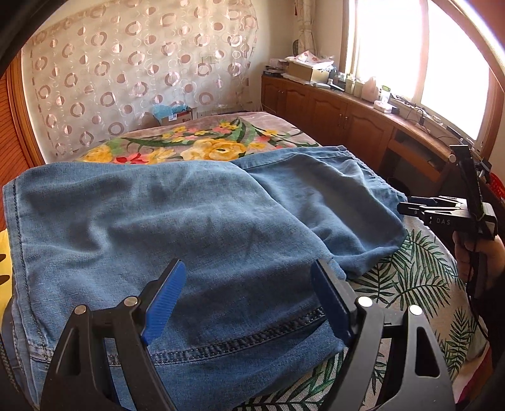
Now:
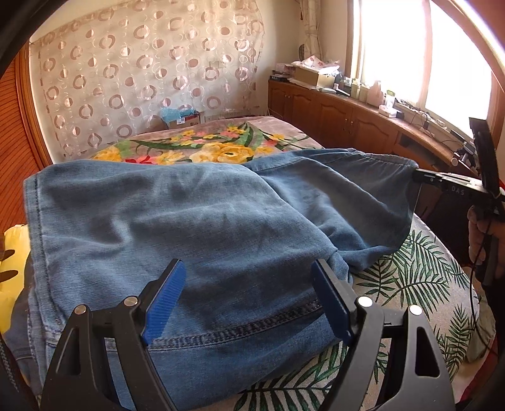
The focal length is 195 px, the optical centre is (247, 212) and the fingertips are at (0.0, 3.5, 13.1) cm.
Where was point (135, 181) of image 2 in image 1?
[112, 183]
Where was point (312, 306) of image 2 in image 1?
[305, 319]
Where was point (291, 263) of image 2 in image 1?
[281, 272]
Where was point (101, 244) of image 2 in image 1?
[79, 252]
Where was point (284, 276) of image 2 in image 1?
[273, 287]
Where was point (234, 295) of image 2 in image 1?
[220, 308]
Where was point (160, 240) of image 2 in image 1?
[140, 246]
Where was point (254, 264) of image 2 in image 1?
[241, 274]
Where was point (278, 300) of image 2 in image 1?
[267, 314]
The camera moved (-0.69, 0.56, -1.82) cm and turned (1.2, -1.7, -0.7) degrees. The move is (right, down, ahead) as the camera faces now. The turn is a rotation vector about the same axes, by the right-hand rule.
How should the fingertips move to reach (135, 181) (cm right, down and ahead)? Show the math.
Match in image 1: (112, 183)
Lens distortion: too large to triangulate
Depth ≈ 16.9 cm
Right of the camera ≈ -11.2 cm
Down from the camera ≈ -3.1 cm
From the fingertips = (right, down, depth) - fingertips = (-11.2, -3.1, 16.9) - (0.0, 3.5, 13.1) = (-11.2, -6.6, 3.8) cm
Between the fingers? no
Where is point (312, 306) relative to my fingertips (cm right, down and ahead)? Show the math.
Match in image 1: (305, 319)
Lens distortion: too large to triangulate
Depth ≈ 13.8 cm
Right of the camera ≈ 5.2 cm
Down from the camera ≈ 7.5 cm
From the fingertips = (right, down, depth) - fingertips = (5.2, 7.5, 13.8) - (0.0, 3.5, 13.1) = (5.2, 4.0, 0.7) cm
Between the fingers? no
